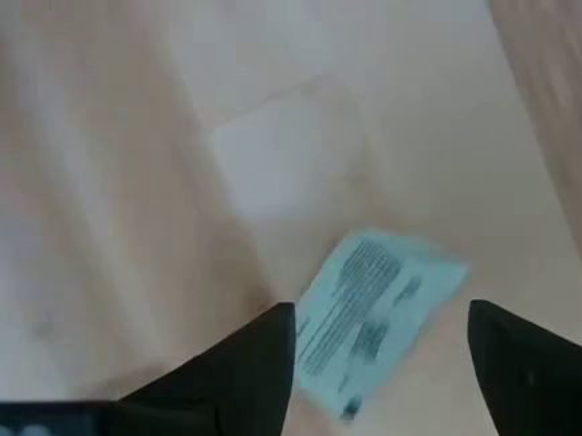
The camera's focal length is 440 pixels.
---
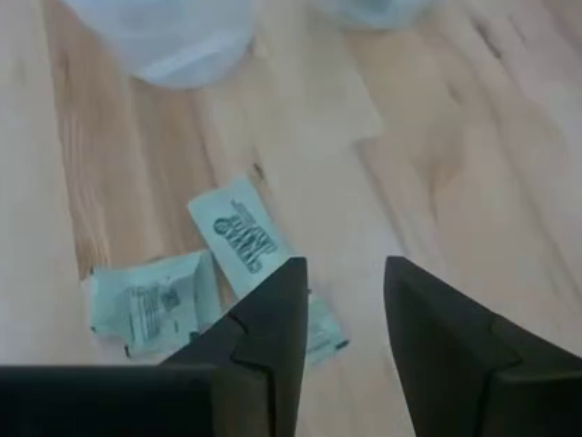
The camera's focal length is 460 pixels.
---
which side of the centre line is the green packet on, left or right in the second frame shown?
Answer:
left
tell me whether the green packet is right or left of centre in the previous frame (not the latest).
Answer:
right
